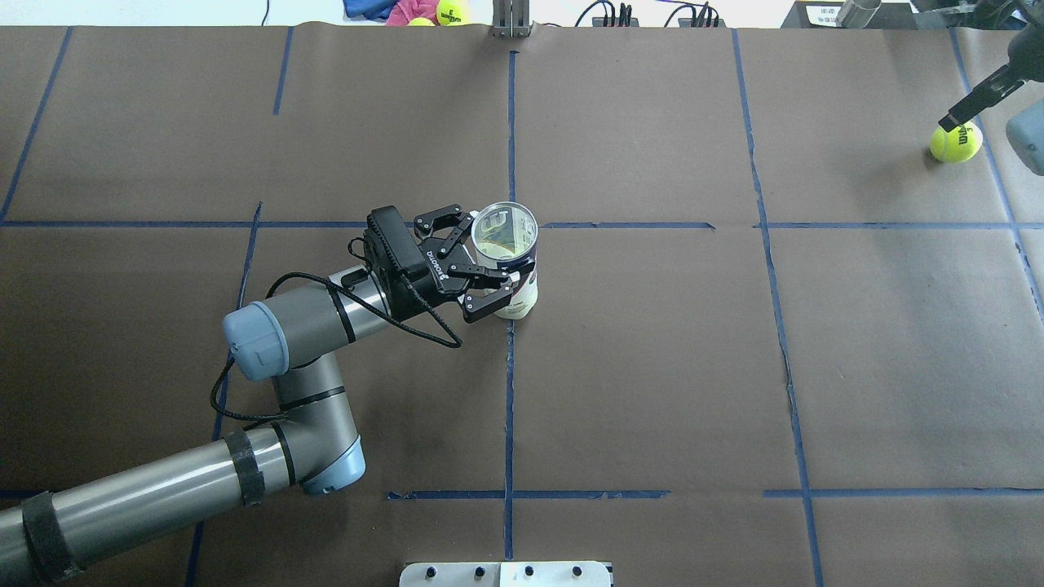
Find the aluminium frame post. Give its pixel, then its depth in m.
(510, 17), 0.988 m
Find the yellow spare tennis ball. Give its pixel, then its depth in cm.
(449, 12), 112.1 cm
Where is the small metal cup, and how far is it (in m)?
(852, 13), 1.069 m
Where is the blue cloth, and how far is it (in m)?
(372, 10), 1.174 m
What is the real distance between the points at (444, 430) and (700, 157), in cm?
59.6
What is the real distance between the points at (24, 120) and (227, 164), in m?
0.357
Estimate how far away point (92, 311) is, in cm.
83.5
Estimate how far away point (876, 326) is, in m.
0.845
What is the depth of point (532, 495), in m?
0.761
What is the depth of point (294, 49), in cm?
101.5
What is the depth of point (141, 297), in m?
0.851
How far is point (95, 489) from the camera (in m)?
0.538
